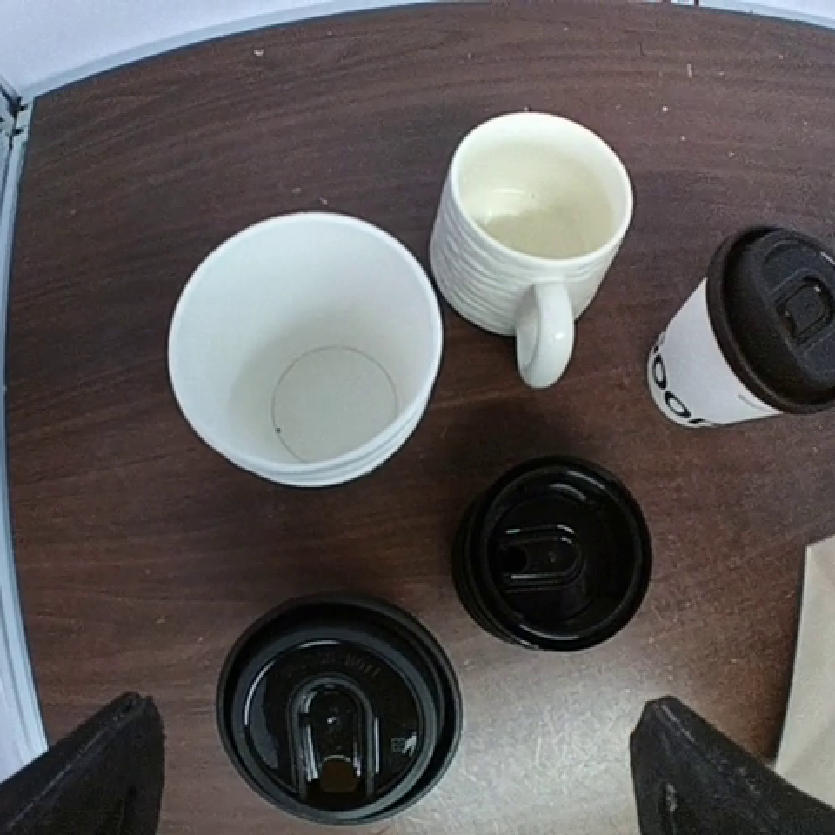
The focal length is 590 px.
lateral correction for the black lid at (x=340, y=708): Left.
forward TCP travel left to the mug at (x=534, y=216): 28.9 cm.
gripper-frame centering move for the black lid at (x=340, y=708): Left: 1.9 cm, down: 7.2 cm.
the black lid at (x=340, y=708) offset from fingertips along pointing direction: 6.4 cm.
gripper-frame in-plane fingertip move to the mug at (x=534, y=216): Right: 8.1 cm, up: 7.1 cm.
